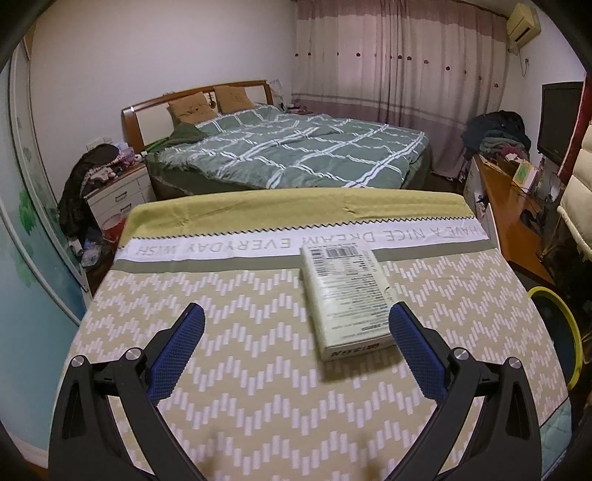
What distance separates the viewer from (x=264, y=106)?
223.3 cm

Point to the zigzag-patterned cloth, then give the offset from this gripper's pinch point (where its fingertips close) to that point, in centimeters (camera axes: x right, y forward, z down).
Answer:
[241, 351], offset (-4.6, 4.8, 5.9)

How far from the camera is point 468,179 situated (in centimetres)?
150.0

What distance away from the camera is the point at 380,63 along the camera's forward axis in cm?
205.0

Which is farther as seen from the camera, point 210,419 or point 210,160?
point 210,160

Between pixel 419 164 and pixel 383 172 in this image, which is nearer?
pixel 383 172

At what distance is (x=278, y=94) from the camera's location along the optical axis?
2.703 metres

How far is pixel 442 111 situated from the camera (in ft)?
6.347

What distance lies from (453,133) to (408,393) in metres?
2.940

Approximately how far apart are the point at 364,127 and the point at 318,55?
1830mm

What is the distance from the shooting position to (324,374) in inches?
6.36

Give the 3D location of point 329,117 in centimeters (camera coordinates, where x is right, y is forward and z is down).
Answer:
(37.3, 210.2, -132.4)

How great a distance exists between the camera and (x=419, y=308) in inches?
8.01

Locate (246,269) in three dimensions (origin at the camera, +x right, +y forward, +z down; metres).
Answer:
(-0.054, 0.257, 0.029)

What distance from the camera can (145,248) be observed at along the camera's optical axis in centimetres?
28.8

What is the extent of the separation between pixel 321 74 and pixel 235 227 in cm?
328.8

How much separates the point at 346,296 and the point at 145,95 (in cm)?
240.6

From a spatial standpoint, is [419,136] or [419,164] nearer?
[419,164]
